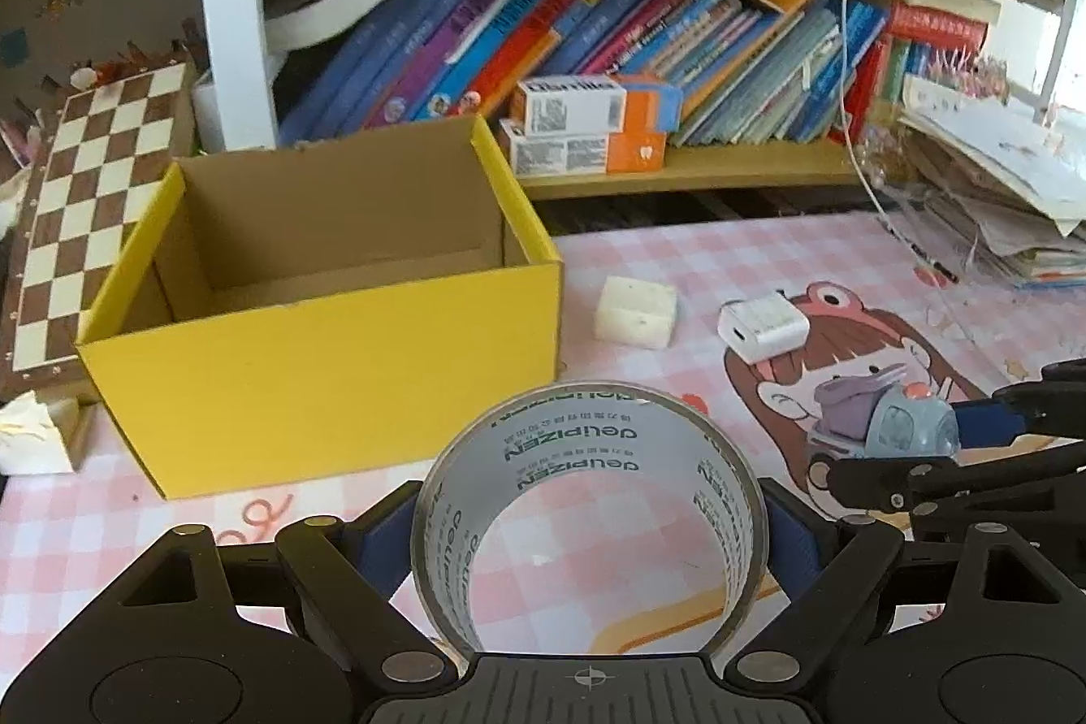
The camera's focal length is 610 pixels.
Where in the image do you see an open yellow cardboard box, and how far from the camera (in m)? [324, 375], 0.264 metres
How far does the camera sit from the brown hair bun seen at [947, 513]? no brown hair bun in view
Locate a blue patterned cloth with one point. no blue patterned cloth visible
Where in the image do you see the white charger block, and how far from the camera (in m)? [763, 331], 0.397 metres
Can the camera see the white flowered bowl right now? no
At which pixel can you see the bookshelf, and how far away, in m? [592, 26], 0.495 metres
